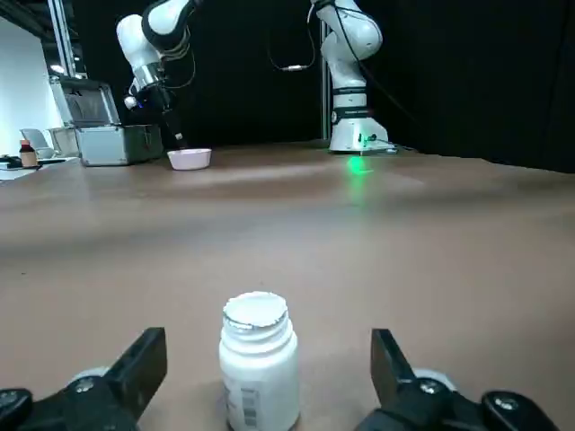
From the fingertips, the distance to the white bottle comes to 1.9 cm.
